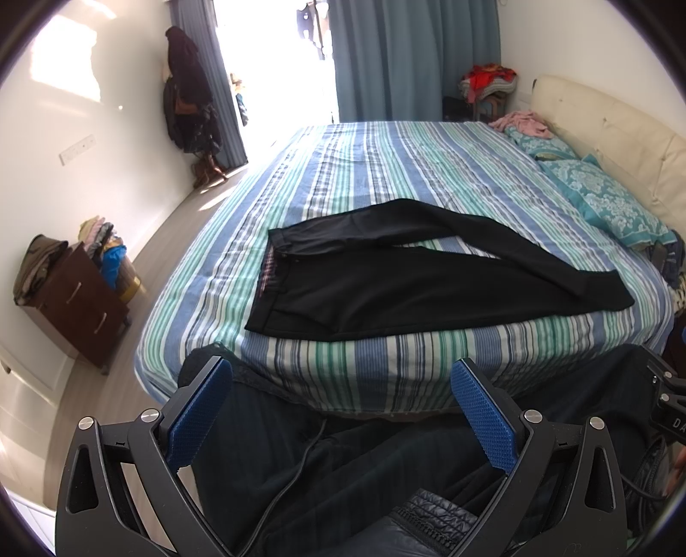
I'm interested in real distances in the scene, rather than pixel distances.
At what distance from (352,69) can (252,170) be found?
1727 mm

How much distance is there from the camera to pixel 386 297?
476 millimetres

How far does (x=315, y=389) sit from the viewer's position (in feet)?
1.523

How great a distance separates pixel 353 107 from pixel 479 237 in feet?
7.303

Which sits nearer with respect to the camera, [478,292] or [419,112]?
[478,292]

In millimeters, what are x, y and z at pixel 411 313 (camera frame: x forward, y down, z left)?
(446, 52, -125)

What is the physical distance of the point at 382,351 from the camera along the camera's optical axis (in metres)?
0.412

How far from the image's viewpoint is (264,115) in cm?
281.7

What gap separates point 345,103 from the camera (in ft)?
6.986

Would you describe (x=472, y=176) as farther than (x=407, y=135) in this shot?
No

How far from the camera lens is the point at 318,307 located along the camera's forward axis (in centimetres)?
47.2

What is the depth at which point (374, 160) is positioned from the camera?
103.3 centimetres

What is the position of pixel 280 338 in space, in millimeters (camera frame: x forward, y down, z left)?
(452, 95, 104)

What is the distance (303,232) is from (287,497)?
0.593m

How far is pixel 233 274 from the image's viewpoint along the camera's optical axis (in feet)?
1.949

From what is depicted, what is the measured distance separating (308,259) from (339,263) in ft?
0.245

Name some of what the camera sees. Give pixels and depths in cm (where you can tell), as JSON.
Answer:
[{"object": "padded cream headboard", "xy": [622, 129]}, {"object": "pink garment", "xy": [521, 122], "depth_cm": 117.3}, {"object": "black cable", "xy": [289, 486]}, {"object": "dark wooden dresser", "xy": [82, 304]}, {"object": "stand", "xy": [189, 107], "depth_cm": 165.5}, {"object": "black pants", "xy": [429, 283], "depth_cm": 49.3}]

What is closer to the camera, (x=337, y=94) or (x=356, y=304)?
(x=356, y=304)
